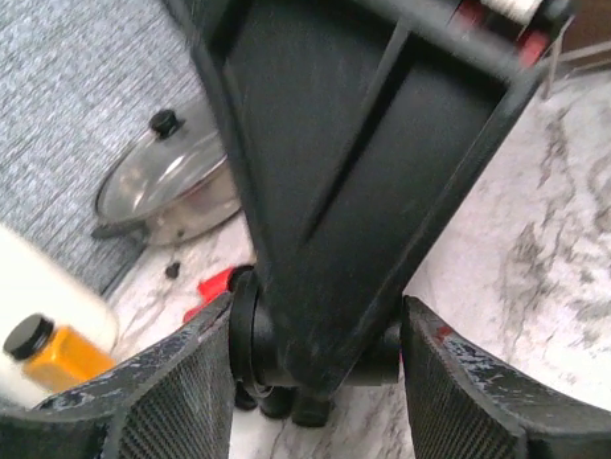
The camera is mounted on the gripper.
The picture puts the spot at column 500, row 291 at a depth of 0.358 metres.
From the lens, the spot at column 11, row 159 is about 0.645 metres away.
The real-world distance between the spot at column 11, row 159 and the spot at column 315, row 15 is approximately 0.652 metres.
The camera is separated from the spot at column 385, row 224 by 0.106 metres.
